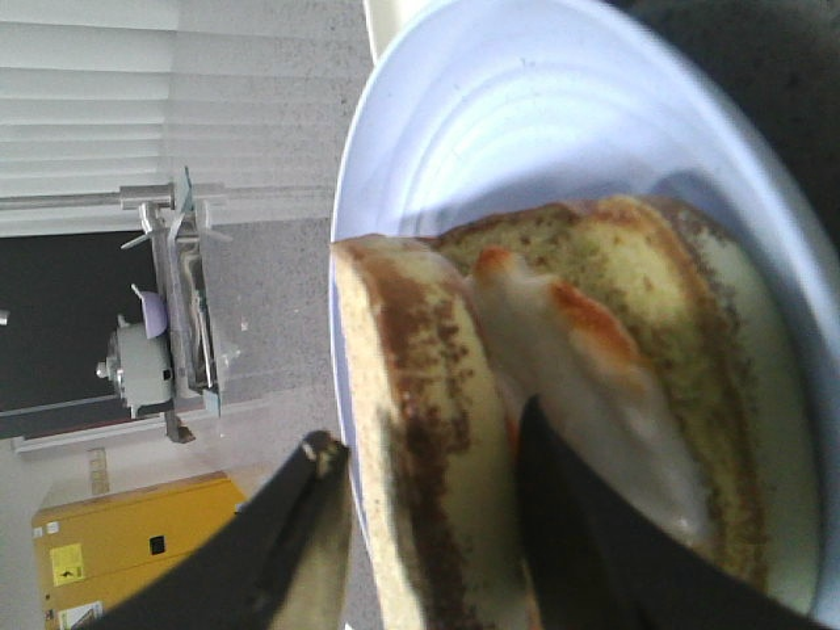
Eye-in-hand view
The distance separating the bread at (439, 502) from the fingertips is 15 millimeters.
To bring the jaws onto the plate at (500, 105) vertically in the wrist view, the gripper should travel 58 millimeters up.
The left-right offset of the plate at (500, 105) with respect to the end effector is 20 millimeters to the right.
The distance from the camera to the plate at (500, 105) comes out to 178 millimeters.
